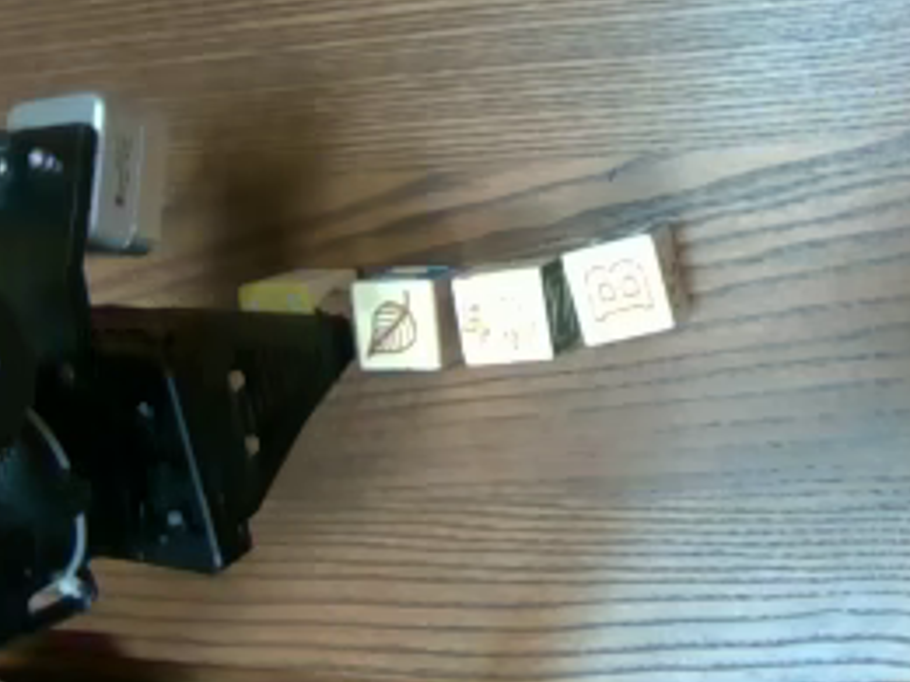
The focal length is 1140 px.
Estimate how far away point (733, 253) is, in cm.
36.8
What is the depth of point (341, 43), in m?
0.396
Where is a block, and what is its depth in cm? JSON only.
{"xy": [621, 271], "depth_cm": 35.1}
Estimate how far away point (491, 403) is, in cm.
40.8
